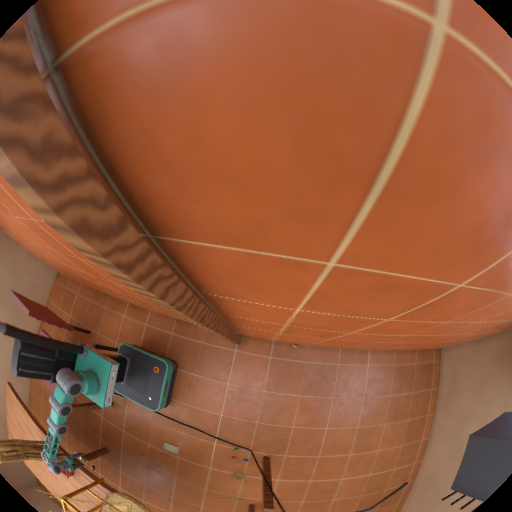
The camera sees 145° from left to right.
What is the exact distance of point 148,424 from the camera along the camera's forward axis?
1.21m

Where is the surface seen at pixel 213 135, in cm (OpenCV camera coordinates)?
(-3.4, -9.6, 13.9)

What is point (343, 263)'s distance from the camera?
0.903ft

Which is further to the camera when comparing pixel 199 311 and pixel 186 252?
pixel 199 311

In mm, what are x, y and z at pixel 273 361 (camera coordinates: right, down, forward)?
(145, 876, 1522)

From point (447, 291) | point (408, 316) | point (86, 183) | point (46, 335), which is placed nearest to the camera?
point (86, 183)

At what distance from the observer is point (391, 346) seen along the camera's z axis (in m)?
1.19

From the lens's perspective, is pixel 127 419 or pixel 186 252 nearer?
pixel 186 252

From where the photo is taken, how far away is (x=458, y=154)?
3.43 inches

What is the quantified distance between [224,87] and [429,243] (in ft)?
0.89

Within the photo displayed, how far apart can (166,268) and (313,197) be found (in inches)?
10.91

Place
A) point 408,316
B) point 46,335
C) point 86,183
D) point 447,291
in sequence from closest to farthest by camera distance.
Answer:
point 86,183 → point 447,291 → point 408,316 → point 46,335

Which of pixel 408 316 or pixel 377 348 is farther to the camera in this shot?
pixel 377 348

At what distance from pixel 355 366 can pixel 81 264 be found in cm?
210.2

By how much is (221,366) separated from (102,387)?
3.275 ft

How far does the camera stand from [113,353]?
1.51 metres

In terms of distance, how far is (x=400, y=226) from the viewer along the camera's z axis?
0.18 m

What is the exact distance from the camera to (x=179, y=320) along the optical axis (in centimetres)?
170.0

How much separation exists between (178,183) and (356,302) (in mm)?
422

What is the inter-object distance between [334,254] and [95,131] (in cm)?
32.4

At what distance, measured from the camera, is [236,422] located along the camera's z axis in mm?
1268

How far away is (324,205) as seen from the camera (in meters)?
0.19

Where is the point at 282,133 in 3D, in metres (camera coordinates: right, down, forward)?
(0.019, -0.089, 0.129)
